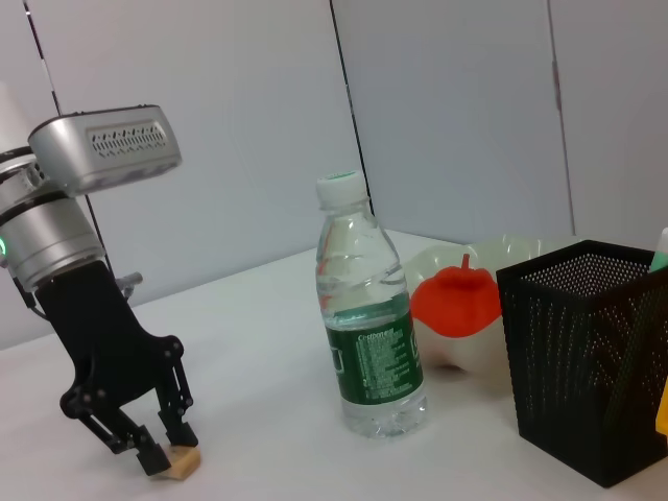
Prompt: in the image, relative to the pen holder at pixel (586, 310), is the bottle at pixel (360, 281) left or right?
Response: Left.

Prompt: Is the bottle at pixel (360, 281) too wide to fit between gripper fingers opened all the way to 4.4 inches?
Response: No.

